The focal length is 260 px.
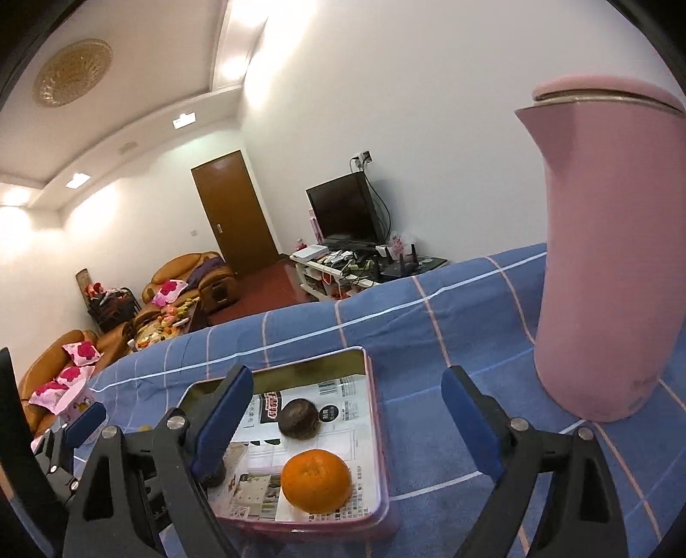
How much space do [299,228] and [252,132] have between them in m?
1.65

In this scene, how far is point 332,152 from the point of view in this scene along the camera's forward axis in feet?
5.70

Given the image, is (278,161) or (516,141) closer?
(516,141)

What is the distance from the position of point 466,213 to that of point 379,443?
45.42 inches

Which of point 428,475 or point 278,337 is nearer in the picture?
point 428,475

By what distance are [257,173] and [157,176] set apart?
5.621 ft

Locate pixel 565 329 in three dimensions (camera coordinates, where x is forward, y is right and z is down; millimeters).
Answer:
(132, 149, 23)

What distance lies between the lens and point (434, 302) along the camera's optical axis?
0.810 ft

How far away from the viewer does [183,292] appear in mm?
2977

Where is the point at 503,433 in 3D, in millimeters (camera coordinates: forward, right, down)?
(63, 49, 43)

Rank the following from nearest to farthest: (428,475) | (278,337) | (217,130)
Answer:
1. (428,475)
2. (278,337)
3. (217,130)

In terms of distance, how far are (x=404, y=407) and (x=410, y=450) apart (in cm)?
4.5

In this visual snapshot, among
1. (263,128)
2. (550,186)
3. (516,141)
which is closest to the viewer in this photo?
(550,186)

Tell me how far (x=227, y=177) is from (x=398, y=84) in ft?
11.80

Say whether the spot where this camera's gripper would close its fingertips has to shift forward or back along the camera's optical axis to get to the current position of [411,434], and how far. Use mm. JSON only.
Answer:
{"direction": "forward", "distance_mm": 49}

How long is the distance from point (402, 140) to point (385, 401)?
1305 millimetres

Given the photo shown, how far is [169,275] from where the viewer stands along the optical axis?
3158mm

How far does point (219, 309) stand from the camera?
305.0cm

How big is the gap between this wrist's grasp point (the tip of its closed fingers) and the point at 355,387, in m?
0.12

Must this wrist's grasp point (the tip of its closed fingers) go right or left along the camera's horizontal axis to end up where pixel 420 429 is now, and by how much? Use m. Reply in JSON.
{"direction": "right", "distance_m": 0.056}

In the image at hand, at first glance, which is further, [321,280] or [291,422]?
[321,280]

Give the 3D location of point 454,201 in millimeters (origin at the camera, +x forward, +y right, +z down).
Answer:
(1086, 499, -431)

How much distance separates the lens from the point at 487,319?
0.23 metres

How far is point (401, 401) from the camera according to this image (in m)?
0.21

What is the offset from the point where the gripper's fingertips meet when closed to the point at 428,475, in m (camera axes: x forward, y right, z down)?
(0.011, 0.054, 0.084)

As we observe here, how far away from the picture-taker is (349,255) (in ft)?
5.65

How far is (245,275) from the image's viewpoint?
163.69 inches
